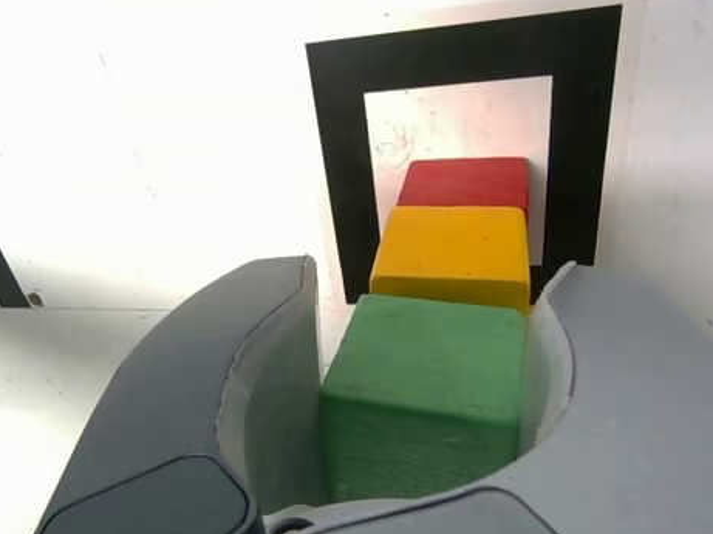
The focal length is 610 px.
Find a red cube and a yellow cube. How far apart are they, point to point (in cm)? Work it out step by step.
Red cube: pixel (466, 181), depth ≈ 19.8 cm
Yellow cube: pixel (450, 256), depth ≈ 16.0 cm
Gap in the image plane ≈ 3.1 cm
Depth gap = 19.8 - 16.0 = 3.8 cm
Total distance = sqrt(gap in the image plane^2 + depth gap^2) = sqrt(3.1^2 + 3.8^2) = 4.9 cm
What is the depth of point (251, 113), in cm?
22.2
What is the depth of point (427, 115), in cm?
20.7
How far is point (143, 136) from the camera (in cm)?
23.9
